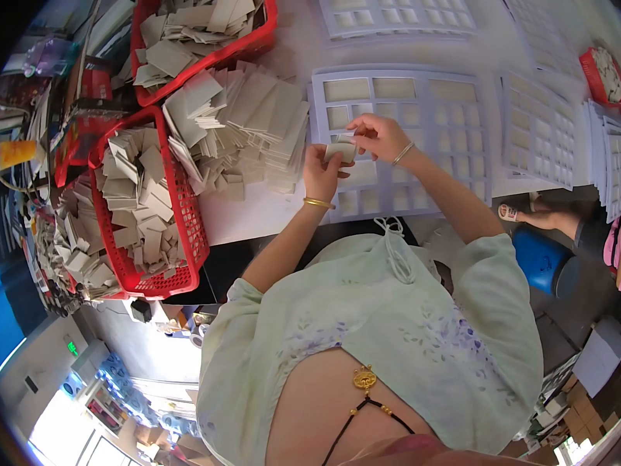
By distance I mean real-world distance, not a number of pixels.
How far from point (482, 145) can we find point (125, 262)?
108.6 cm

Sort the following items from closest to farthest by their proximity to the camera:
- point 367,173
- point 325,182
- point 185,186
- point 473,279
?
point 473,279 < point 325,182 < point 367,173 < point 185,186

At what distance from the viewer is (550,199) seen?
37.98 inches

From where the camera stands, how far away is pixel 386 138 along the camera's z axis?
352mm

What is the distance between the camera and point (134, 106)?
1.360 feet

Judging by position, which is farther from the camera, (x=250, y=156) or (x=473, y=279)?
(x=250, y=156)

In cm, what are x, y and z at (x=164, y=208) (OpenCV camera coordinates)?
(-40.2, -6.6, 56.4)

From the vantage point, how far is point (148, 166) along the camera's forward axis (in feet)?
1.563

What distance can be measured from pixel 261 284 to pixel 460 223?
0.359 meters

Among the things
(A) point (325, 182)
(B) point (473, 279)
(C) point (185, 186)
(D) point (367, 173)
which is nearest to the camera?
(B) point (473, 279)

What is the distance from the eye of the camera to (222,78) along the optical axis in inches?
16.25

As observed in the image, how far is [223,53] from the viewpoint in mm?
363

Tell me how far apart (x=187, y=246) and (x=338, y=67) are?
538 millimetres

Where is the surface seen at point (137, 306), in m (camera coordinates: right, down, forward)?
(-1.084, 0.448, 1.146)

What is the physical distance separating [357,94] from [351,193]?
229mm

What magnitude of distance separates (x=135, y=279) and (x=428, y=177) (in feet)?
2.777

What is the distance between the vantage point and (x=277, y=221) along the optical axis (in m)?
0.645

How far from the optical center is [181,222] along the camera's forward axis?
19.77 inches

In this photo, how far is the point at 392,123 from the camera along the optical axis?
0.346 metres

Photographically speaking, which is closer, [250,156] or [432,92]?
[432,92]

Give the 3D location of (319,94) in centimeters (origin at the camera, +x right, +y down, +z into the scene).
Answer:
(1.4, -30.8, 47.0)

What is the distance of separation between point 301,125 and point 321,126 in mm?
65
